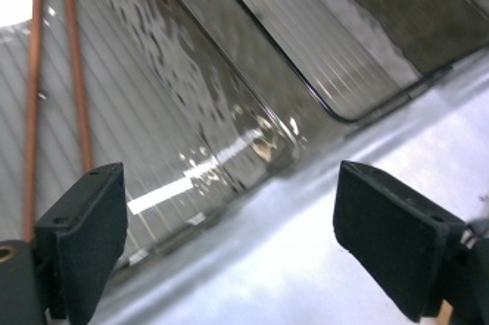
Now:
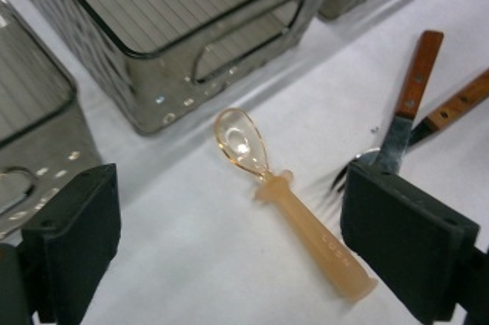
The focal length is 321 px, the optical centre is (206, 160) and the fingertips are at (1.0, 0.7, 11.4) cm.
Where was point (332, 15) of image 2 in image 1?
[441, 81]
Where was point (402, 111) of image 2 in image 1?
out of view
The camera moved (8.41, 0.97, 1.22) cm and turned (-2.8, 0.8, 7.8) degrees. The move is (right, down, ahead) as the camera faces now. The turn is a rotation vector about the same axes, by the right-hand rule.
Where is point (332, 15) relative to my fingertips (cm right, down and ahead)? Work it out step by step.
Match in image 1: (441, 81)
Lens distortion: small
Without the rotation = (441, 81) rotated by (2.8, -0.8, -7.8) degrees = (424, 34)
Disparity in x = 424 - 332 = 92 px
Pixels from centre = 424 - 206 = 218 px
Depth = (focal length × move right - pixels from centre × move ahead) / disparity = (321 × 8.41 - 218 × 1.22) / 92 = (2699.61 - 265.96) / 92 = 2433.65 / 92 = 26.5 cm
Right of the camera ≈ 10.5 cm
Down from the camera ≈ -12.1 cm
From the fingertips = (right, down, depth) - fingertips = (10.5, -12.1, 26.5) - (1.0, 0.7, 11.4) = (9.5, -12.8, 15.1) cm
Would the fingertips close on that exact spot? no
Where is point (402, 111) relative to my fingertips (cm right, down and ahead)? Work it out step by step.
Match in image 1: out of view, so can't triangulate
Estimated depth ≈ 22.4 cm
Right of the camera ≈ 13.9 cm
Down from the camera ≈ -3.5 cm
From the fingertips = (right, down, depth) - fingertips = (13.9, -3.5, 22.4) - (1.0, 0.7, 11.4) = (12.9, -4.2, 11.0) cm
Would the fingertips close on that exact spot? no
